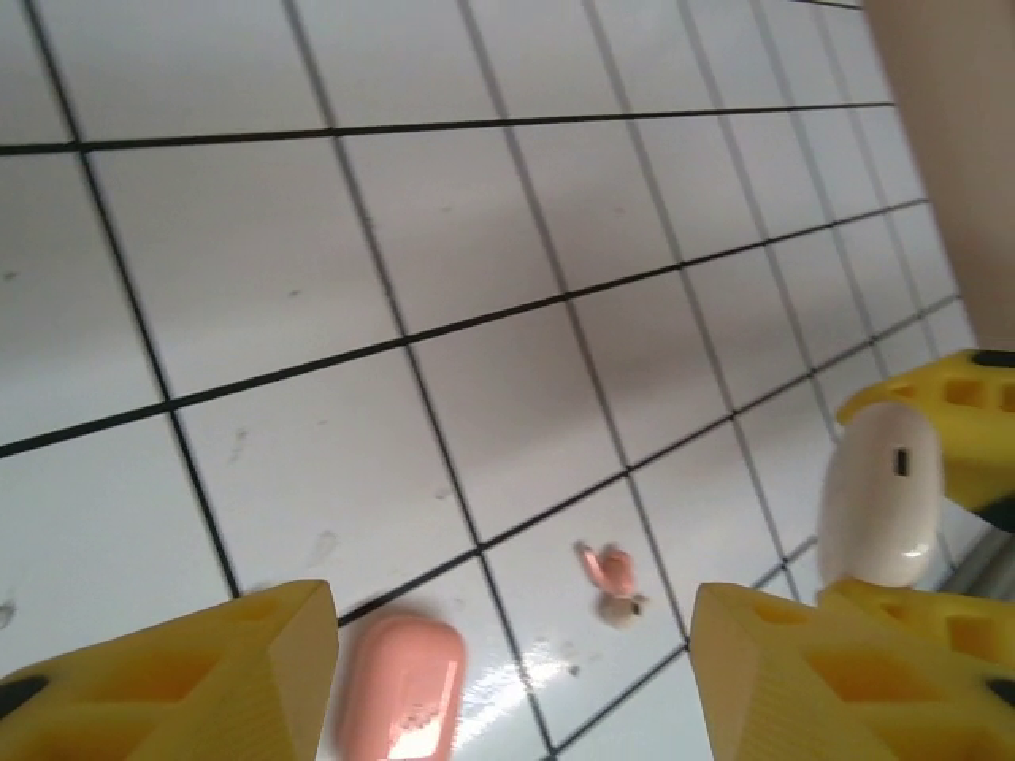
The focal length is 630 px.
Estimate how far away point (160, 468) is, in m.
0.222
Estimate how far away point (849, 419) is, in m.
0.188
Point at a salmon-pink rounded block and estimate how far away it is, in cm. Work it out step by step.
Location: (400, 690)
Edges: (344, 682), (462, 697)
Span in pixels = sqrt((462 - 344)^2 + (697 - 682)^2) = 119 px
Actual span: about 4.7 cm
Distance from the camera = focal length * actual span / span in pixels = 630 * 4.7 / 119 = 24.9 cm
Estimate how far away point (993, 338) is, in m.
0.654
